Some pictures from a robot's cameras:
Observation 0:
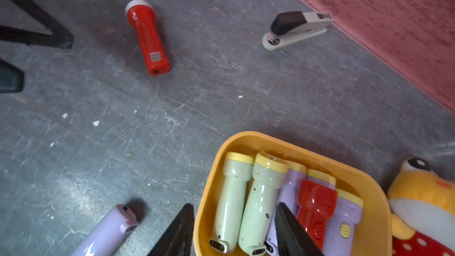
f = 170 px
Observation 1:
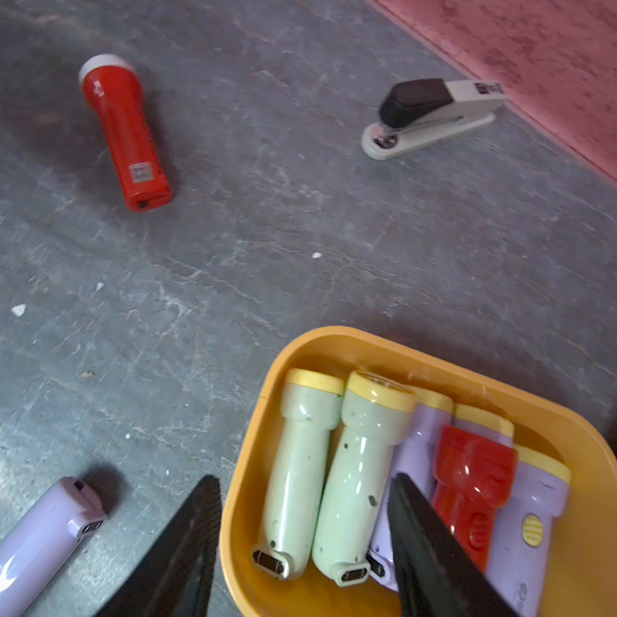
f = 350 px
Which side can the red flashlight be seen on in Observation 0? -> Left
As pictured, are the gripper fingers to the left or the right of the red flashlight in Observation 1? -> Right
